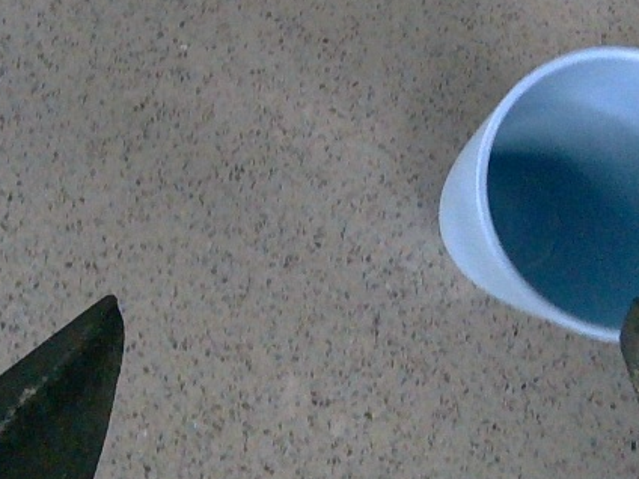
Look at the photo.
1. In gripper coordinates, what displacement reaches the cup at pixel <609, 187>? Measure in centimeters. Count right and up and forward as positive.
(10.0, -3.8, 11.3)
